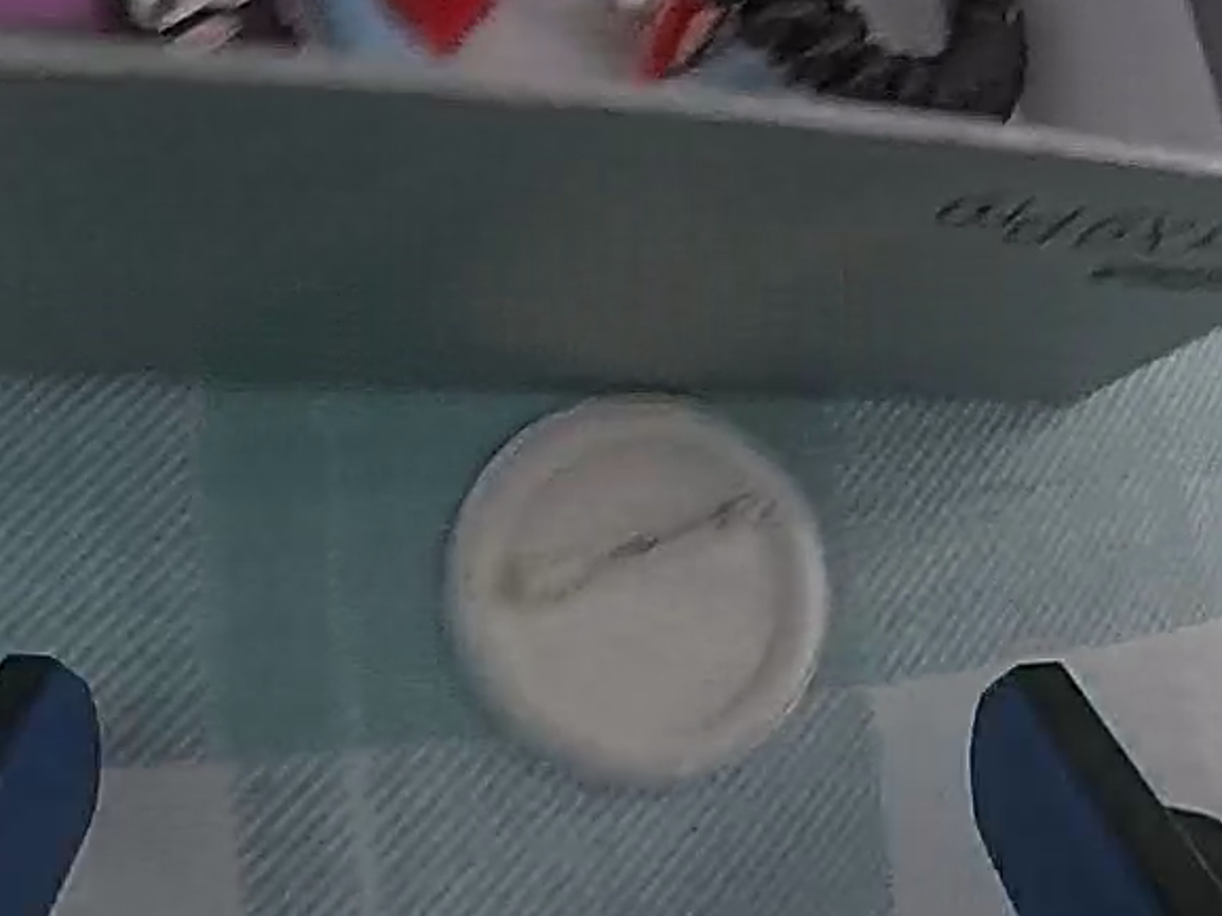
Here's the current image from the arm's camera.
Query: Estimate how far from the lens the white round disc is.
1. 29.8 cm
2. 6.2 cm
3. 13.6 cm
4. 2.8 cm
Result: 3.
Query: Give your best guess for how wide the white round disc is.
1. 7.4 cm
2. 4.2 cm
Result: 2.
